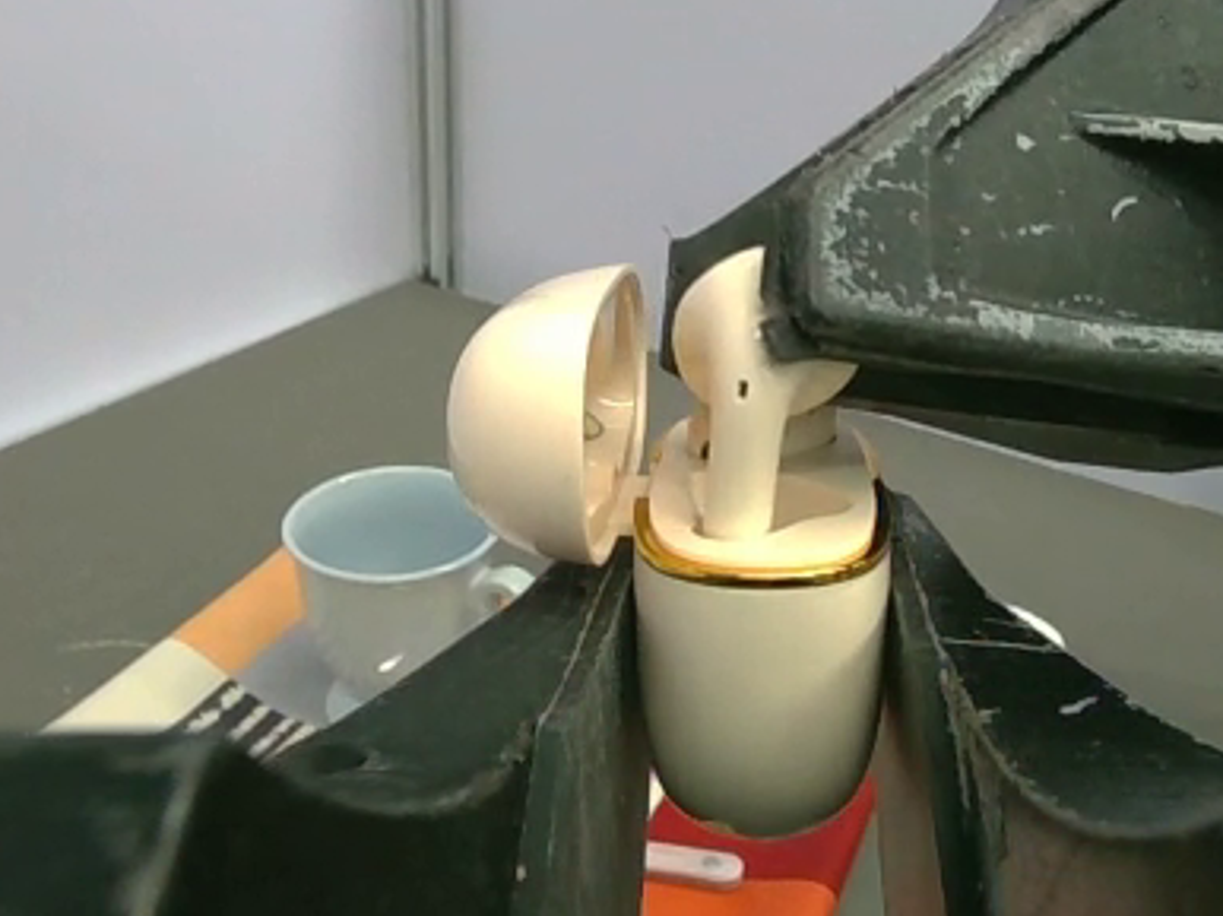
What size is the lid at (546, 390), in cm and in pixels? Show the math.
Physical span ≈ 2.4 cm
Edges: (546, 283), (546, 556)
Apparent span = 556 − 283 = 273 px
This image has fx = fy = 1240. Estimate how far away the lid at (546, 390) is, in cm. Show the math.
Depth = focal length × physical span ÷ apparent span = 1240 × 2.4 ÷ 273 = 10.9 cm
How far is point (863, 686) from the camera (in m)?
0.108
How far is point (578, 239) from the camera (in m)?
0.990
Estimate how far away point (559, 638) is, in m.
0.099
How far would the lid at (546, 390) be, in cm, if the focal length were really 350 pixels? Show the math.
Depth = focal length × physical span ÷ apparent span = 350 × 2.4 ÷ 273 = 3.1 cm
